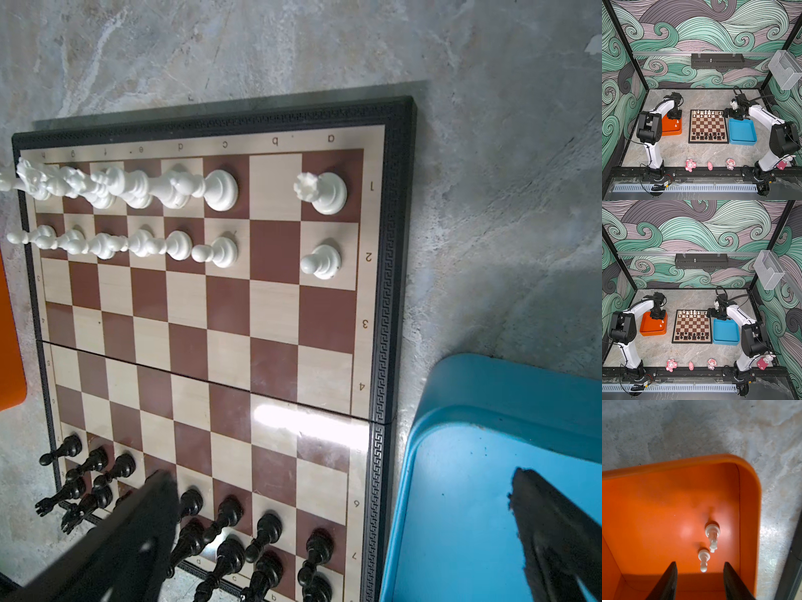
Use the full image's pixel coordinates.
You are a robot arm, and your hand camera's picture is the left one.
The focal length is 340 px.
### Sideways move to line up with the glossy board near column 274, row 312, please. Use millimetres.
Left 35mm

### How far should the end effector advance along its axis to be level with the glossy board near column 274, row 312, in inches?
4.0in

